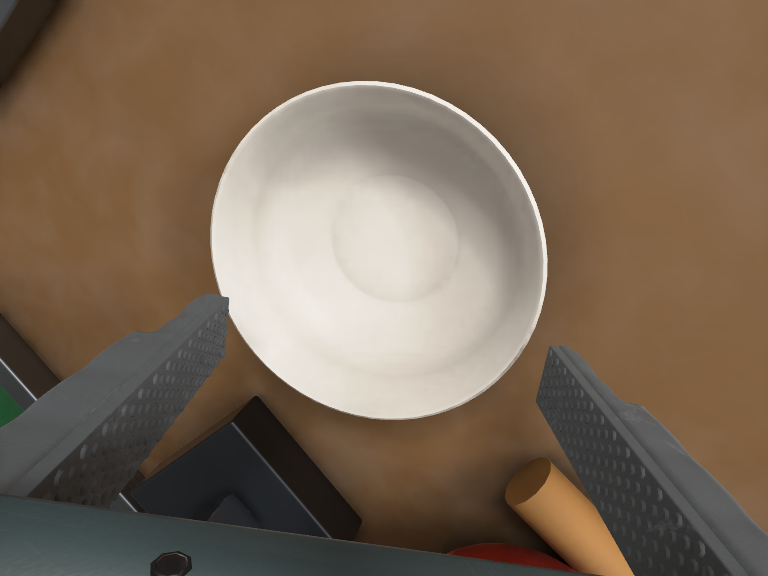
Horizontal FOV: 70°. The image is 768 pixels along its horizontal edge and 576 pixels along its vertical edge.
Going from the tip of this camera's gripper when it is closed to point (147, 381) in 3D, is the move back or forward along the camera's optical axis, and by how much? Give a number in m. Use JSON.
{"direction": "back", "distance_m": 0.074}

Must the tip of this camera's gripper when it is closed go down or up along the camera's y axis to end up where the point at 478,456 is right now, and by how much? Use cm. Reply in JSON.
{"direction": "down", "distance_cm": 6.6}

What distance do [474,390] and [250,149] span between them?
13.3 centimetres

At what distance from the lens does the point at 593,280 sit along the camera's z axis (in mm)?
245

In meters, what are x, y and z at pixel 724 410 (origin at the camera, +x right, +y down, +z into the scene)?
(0.155, 0.056, 0.248)

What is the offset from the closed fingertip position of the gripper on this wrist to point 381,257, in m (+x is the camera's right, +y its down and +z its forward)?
(-0.002, -0.038, 0.055)

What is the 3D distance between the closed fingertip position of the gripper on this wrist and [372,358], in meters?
0.060

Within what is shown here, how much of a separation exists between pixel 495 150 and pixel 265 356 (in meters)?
0.134

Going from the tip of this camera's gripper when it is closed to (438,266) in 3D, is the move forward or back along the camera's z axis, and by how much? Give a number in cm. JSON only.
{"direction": "forward", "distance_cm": 4.9}

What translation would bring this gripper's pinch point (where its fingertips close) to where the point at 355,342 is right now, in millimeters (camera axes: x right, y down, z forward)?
(-15, 3, 62)

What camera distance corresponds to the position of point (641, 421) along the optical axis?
0.150 meters

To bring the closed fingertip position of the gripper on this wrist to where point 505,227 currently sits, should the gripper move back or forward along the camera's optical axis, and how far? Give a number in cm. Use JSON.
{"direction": "forward", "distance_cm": 2.4}

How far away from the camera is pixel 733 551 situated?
101 millimetres

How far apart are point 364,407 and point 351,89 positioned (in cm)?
13.4

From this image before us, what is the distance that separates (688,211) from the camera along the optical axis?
0.742 ft

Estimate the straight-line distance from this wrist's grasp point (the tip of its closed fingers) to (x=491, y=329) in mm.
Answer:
57

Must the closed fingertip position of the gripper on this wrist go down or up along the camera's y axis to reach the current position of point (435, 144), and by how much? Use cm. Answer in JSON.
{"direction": "up", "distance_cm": 8.4}

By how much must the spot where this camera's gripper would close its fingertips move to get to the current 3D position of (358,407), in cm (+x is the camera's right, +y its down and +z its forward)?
(-1.2, 3.0, 3.7)

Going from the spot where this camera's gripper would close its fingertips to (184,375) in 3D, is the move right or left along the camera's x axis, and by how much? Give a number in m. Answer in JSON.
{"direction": "left", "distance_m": 0.060}

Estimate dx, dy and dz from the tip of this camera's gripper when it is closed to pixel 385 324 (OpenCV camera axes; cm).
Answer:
(0.0, -0.6, 6.1)
